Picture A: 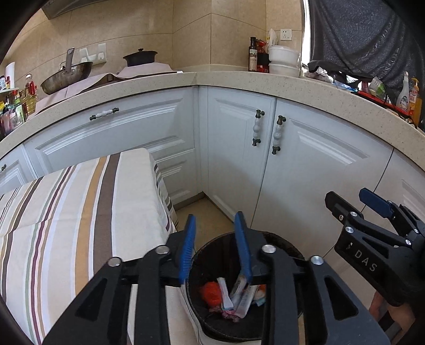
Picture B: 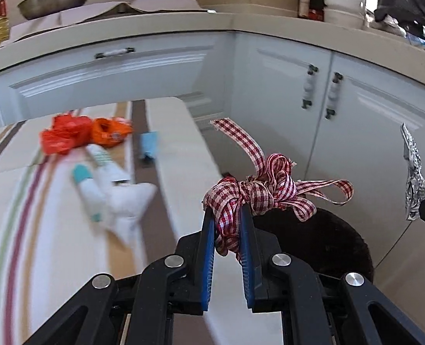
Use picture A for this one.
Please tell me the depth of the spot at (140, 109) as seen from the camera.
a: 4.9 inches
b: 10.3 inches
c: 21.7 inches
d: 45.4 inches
c
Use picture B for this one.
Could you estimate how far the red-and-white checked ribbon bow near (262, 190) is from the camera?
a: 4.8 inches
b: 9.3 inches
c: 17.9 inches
a
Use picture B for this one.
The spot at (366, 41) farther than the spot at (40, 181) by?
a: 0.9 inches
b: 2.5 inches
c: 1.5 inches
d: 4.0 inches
d
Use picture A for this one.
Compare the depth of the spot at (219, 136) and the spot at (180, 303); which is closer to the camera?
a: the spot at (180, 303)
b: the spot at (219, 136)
a
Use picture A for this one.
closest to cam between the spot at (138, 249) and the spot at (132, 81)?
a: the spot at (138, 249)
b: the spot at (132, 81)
a
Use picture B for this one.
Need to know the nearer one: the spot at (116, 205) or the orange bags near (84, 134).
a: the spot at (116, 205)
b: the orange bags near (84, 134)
a
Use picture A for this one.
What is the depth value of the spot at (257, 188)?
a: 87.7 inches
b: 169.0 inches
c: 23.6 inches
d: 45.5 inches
c
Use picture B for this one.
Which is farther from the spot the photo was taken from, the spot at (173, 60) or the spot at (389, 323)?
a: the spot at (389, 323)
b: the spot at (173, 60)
b
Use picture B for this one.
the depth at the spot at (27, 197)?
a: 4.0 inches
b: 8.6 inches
b
